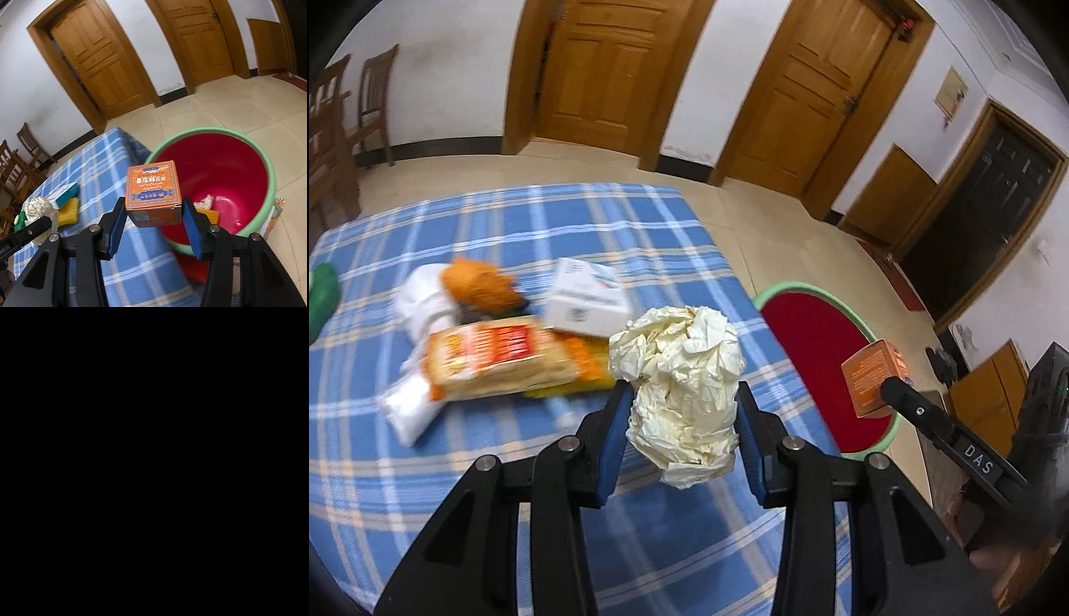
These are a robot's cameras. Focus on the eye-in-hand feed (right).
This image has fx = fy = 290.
Q: distance from camera to the orange-and-yellow snack packet at pixel (x=499, y=361) in inches?
A: The orange-and-yellow snack packet at pixel (x=499, y=361) sits about 4.9 inches away.
Q: depth of the white box at pixel (x=587, y=298)
[inches]
A: Its depth is about 6.2 inches.
Q: From the viewpoint of this shot, is the bin at pixel (x=812, y=331) under 7 inches away?
A: no
